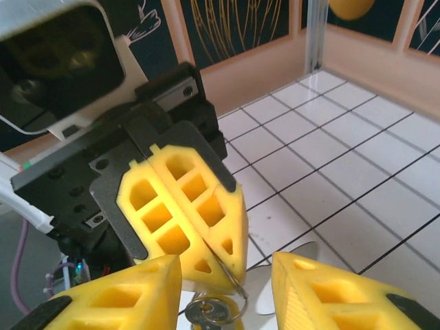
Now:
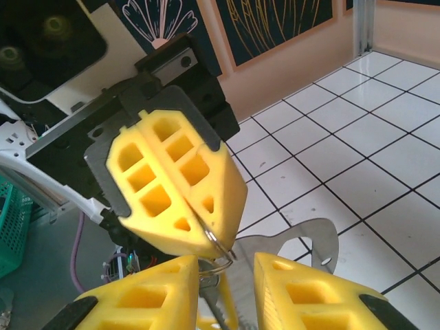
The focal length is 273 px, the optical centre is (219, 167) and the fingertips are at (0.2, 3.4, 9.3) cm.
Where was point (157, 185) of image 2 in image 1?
[175, 226]
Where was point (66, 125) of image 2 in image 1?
[62, 153]
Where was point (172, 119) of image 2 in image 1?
[186, 157]
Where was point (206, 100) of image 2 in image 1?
[201, 127]
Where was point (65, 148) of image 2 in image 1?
[60, 178]
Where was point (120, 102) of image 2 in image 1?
[128, 134]
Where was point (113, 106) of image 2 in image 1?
[117, 136]
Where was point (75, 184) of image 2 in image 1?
[54, 210]
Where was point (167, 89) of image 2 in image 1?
[179, 124]
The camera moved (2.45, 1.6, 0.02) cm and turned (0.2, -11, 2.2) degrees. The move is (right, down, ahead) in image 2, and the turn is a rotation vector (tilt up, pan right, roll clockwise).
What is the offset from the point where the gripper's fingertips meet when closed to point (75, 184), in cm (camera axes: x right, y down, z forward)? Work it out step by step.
In image 1: (54, 210)
Lens distortion: small
Corrected for the turn = (54, 210) rotated by (-0.2, 11, -2.2) degrees = (120, 212)
Shift in x = 120 − 75 = 45 px
Pixels from centre = 120 − 219 = -99 px
Depth = (focal length × move right − pixels from centre × move ahead) / shift = (273 × 2.45 − (-99) × 0.02) / 45 = (668.85 − (-1.98)) / 45 = 670.83 / 45 = 14.9 cm
Right of the camera = (x − centre x) × depth / focal length = (75 − 219) × 14.9 / 273 = -7.9 cm
Down from the camera = (y − centre y) × depth / focal length = (184 − 167) × 14.9 / 273 = 0.9 cm
From the fingertips = (right, down, depth) − fingertips = (-7.9, 0.9, 14.9) − (0.2, 3.4, 9.3) = (-8.1, -2.5, 5.6) cm
Between the fingers? no
